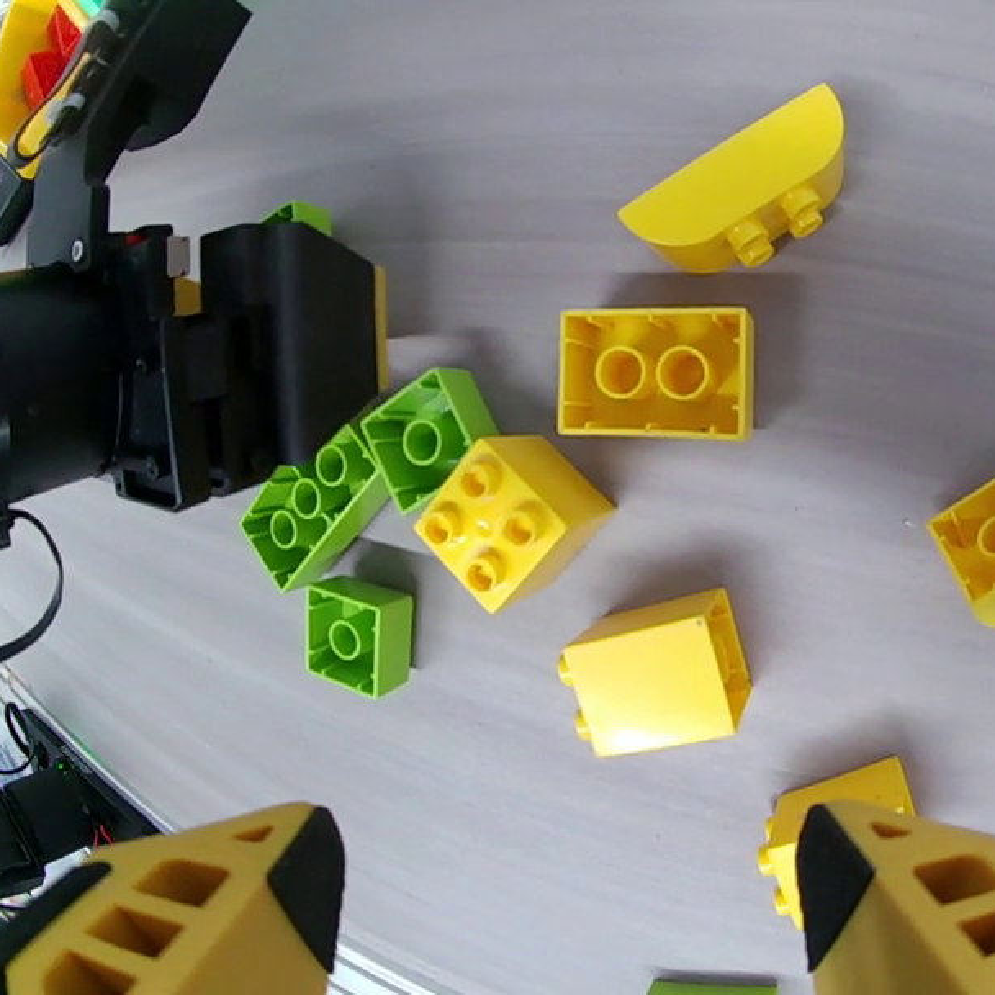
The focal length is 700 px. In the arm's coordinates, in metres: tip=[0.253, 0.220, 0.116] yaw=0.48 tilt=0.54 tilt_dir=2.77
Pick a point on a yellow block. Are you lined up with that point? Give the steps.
Yellow block: pixel (657, 675)
Where the gripper would land: (712, 685)
Gap right in the picture ~ -0.013 m
Gap up in the picture ~ 0.002 m
Picture right, in the arm's axes = (cos(yaw), sin(yaw)) = (cos(0.48), sin(0.48)) = (0.887, 0.462)
Picture up, in the arm's axes = (-sin(yaw), cos(yaw)) = (-0.462, 0.887)
Move = gap right * picture right + gap up * picture up = -0.013 * (0.887, 0.462) + 0.002 * (-0.462, 0.887) = (-0.012, -0.004) m
New position = tip + move = (0.253, 0.220) + (-0.012, -0.004) = (0.241, 0.216) m
Distance to move = sqrt((-0.012)**2 + (-0.004)**2) = 0.013 m
Lined up (within 0.02 m)? 0.013 < 0.02, so yes
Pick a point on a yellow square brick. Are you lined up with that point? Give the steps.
Yellow square brick: pixel (879, 783)
Where the gripper would land: (712, 685)
Gap right in the picture ~ 0.046 m
Gap up in the picture ~ -0.033 m
Picture right, in the arm's axes = (cos(yaw), sin(yaw)) = (cos(0.48), sin(0.48)) = (0.887, 0.462)
Picture up, in the arm's axes = (-sin(yaw), cos(yaw)) = (-0.462, 0.887)
Move = gap right * picture right + gap up * picture up = 0.046 * (0.887, 0.462) + (-0.033) * (-0.462, 0.887) = (0.056, -0.008) m
New position = tip + move = (0.253, 0.220) + (0.056, -0.008) = (0.309, 0.212) m
Distance to move = sqrt(0.056**2 + (-0.008)**2) = 0.057 m
Lined up (within 0.02 m)? 0.057 >= 0.02, so no
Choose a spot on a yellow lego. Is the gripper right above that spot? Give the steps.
Yellow lego: pixel (769, 180)
Where the gripper would land: (712, 685)
Gap right in the picture ~ 0.017 m
Gap up in the picture ~ 0.119 m
Picture right, in the arm's axes = (cos(yaw), sin(yaw)) = (cos(0.48), sin(0.48)) = (0.887, 0.462)
Picture up, in the arm's axes = (-sin(yaw), cos(yaw)) = (-0.462, 0.887)
Move = gap right * picture right + gap up * picture up = 0.017 * (0.887, 0.462) + 0.119 * (-0.462, 0.887) = (-0.040, 0.113) m
New position = tip + move = (0.253, 0.220) + (-0.040, 0.113) = (0.213, 0.333) m
Distance to move = sqrt((-0.040)**2 + 0.113**2) = 0.120 m
Lined up (within 0.02 m)? 0.120 >= 0.02, so no
